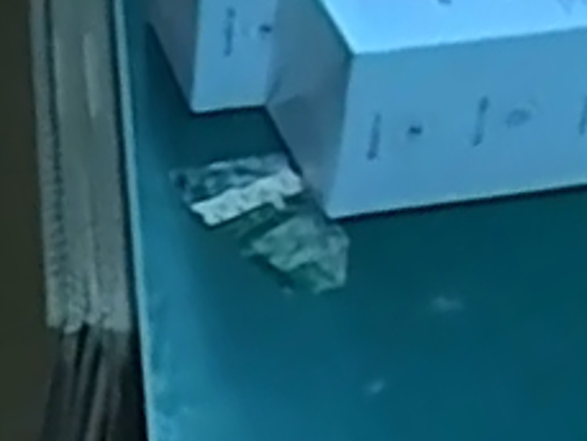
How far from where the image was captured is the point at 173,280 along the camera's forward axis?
0.519m

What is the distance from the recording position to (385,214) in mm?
540

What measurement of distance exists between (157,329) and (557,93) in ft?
0.520

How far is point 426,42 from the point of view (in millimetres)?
502

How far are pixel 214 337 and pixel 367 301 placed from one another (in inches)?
2.05

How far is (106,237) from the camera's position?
54.3 cm

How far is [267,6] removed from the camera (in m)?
0.558

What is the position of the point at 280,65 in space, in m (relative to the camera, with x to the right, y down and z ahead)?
(-0.005, -0.058, 0.574)

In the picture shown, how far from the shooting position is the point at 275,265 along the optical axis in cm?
51.9

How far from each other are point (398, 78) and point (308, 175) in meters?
0.065

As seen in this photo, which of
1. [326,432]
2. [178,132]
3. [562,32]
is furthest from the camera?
[178,132]

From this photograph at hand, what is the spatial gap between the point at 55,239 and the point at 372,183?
11.4 centimetres

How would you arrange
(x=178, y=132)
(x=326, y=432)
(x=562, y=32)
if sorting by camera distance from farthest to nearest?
(x=178, y=132) > (x=562, y=32) > (x=326, y=432)

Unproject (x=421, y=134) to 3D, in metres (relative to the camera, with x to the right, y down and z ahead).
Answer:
(0.042, -0.029, 0.525)

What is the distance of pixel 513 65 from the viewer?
20.53 inches

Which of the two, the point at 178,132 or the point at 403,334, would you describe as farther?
the point at 178,132

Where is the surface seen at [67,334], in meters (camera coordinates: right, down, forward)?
(-0.076, 0.039, 0.512)

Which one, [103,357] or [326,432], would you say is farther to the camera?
[103,357]

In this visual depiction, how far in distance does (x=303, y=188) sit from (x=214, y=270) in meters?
0.051

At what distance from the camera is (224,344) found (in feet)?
1.607

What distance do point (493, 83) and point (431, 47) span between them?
0.103ft

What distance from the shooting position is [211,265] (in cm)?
52.3
